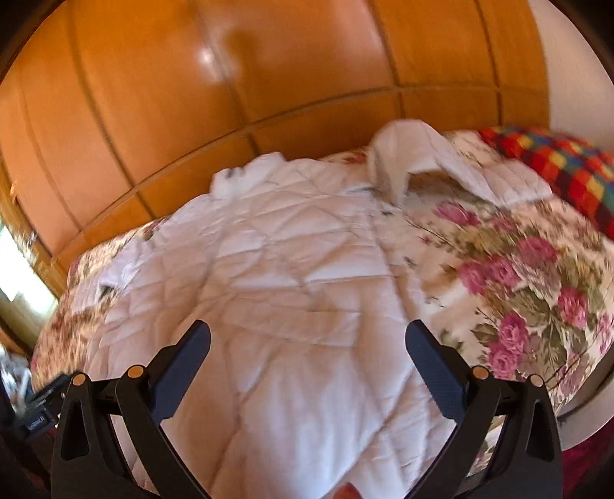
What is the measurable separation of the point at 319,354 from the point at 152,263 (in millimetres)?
414

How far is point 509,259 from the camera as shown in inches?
7.81

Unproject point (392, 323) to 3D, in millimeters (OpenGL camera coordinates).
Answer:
(63, -49, -163)

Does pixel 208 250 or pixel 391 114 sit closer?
pixel 208 250

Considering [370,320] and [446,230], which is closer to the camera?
[370,320]

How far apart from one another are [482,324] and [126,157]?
848 mm

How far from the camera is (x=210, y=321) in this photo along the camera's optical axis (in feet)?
0.708

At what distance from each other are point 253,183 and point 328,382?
42.1 cm

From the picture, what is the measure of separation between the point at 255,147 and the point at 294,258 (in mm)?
419

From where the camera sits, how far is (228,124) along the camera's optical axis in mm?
500

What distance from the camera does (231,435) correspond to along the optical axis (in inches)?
5.24

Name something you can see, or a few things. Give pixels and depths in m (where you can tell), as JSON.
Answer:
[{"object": "multicoloured checked blanket", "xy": [557, 161]}, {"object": "bent sleeve", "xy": [414, 154], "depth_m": 0.255}]

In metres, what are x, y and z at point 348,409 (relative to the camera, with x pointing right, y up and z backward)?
(0.027, -0.098, -0.128)

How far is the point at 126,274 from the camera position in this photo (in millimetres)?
415

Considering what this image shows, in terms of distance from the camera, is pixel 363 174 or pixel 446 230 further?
pixel 363 174

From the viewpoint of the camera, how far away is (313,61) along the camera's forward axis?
410 mm

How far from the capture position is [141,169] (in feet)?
1.761

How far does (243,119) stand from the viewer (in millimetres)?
497
